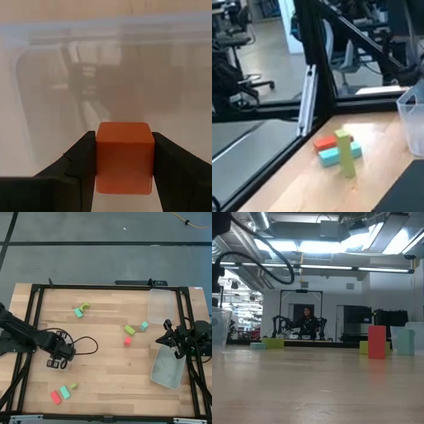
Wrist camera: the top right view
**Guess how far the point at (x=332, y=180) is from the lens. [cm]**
Looking through the camera, the point at (x=332, y=180) is about 55.2 cm away.

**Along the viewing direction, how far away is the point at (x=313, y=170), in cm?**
The estimated depth of the point at (x=313, y=170) from the camera is 59.6 cm.

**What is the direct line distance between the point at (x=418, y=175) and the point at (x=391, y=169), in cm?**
The straight-line distance between the point at (x=418, y=175) and the point at (x=391, y=169) is 46.6 cm.

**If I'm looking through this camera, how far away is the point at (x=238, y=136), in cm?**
Along the camera's viewing axis, the point at (x=238, y=136) is 347.1 cm out.

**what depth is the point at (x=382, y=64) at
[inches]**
From the lens, the point at (x=382, y=64) is about 29.9 in away.

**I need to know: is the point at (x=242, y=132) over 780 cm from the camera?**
nope

